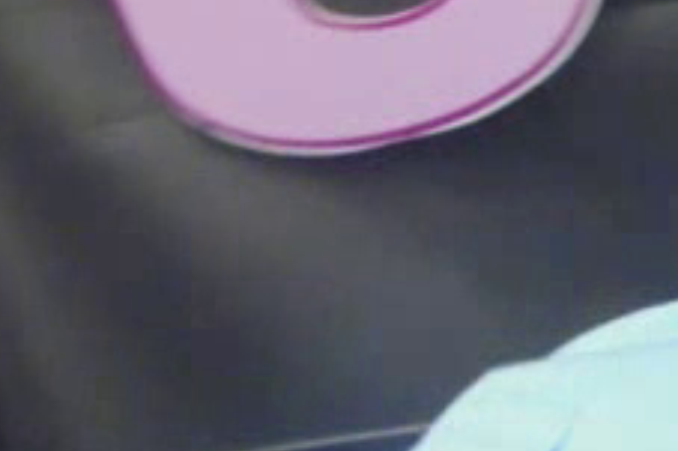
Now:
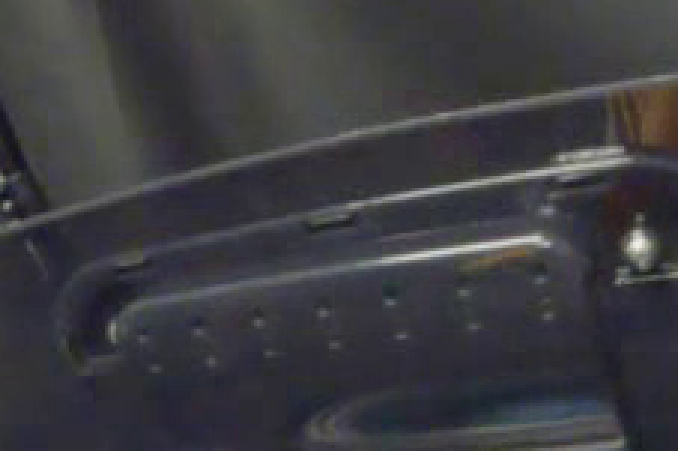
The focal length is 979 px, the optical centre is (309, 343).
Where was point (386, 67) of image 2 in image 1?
[133, 377]
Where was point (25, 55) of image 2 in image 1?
out of view
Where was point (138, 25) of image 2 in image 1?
out of view
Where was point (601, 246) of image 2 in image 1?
out of view
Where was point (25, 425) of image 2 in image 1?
out of view
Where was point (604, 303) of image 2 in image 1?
out of view
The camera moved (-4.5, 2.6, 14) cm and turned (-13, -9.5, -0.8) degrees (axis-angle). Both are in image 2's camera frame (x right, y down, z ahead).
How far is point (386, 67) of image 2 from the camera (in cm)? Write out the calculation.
In image 1: (133, 377)
Lens distortion: too large to triangulate
Estimated depth ≈ 41.1 cm
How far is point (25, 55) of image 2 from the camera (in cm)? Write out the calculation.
In image 1: out of view, so can't triangulate
Estimated depth ≈ 43.1 cm
